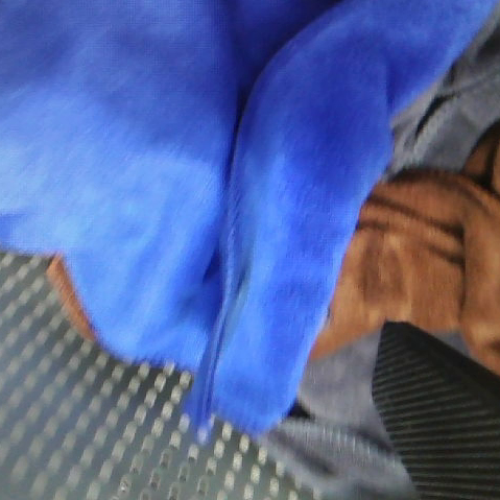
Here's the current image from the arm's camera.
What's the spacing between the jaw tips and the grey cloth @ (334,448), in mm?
143 millimetres, roughly.
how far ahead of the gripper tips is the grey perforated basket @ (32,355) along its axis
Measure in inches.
About 4.3 inches along the axis.
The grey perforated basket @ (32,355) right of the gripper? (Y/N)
N
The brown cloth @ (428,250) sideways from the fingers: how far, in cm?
Roughly 9.5 centimetres right for the brown cloth @ (428,250).
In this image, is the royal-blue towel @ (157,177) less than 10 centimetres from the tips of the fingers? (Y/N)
Y
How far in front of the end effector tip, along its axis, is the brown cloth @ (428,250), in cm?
7.5 centimetres or so.
